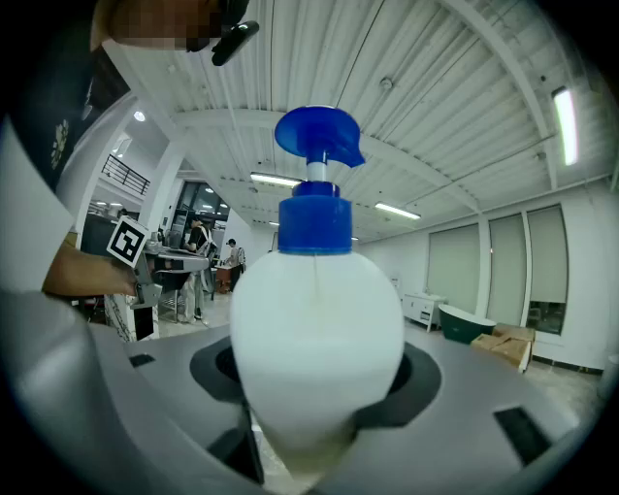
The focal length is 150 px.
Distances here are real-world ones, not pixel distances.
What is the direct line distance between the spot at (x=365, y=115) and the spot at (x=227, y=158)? 2.38 m
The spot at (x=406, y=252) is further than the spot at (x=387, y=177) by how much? 2.01 m
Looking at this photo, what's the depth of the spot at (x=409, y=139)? 1.35 m
